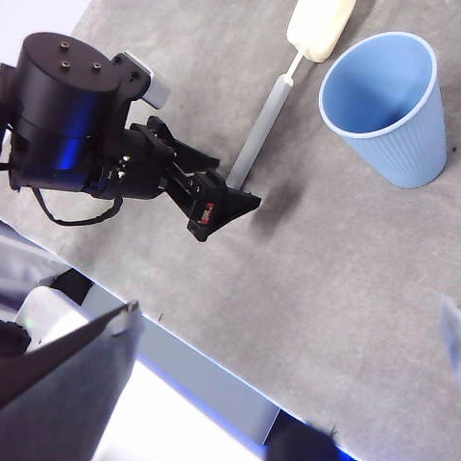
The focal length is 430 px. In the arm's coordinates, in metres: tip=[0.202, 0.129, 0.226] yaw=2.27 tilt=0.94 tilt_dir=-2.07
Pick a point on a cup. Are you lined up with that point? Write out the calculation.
Cup: at (384, 107)
Where the gripper would land if lowered vertically: (427, 396)
Gap right in the picture ≈ 0.004 m
Gap up in the picture ≈ 0.222 m
Picture right, in the arm's axes = (cos(yaw), sin(yaw)) = (cos(2.27), sin(2.27)) = (-0.644, 0.765)
Picture up, in the arm's axes = (-sin(yaw), cos(yaw)) = (-0.765, -0.644)
Move = gap right × picture right + gap up × picture up = 0.004 × (-0.644, 0.765) + 0.222 × (-0.765, -0.644) = (-0.172, -0.140) m
New position = tip + move = (0.202, 0.129) + (-0.172, -0.140) = (0.030, -0.011) m
Distance to move = √((-0.172)² + (-0.140)²) = 0.222 m
Lined up (within 0.02 m)? 0.222 ≥ 0.02, so no
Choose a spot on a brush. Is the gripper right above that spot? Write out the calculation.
Brush: at (264, 124)
Where the gripper would land if lowered vertically: (427, 396)
Gap right in the picture ≈ -0.134 m
Gap up in the picture ≈ 0.281 m
Picture right, in the arm's axes = (cos(yaw), sin(yaw)) = (cos(2.27), sin(2.27)) = (-0.644, 0.765)
Picture up, in the arm's axes = (-sin(yaw), cos(yaw)) = (-0.765, -0.644)
Move = gap right × picture right + gap up × picture up = -0.134 × (-0.644, 0.765) + 0.281 × (-0.765, -0.644) = (-0.129, -0.283) m
New position = tip + move = (0.202, 0.129) + (-0.129, -0.283) = (0.073, -0.154) m
Distance to move = √((-0.129)² + (-0.283)²) = 0.311 m
Lined up (within 0.02 m)? 0.311 ≥ 0.02, so no
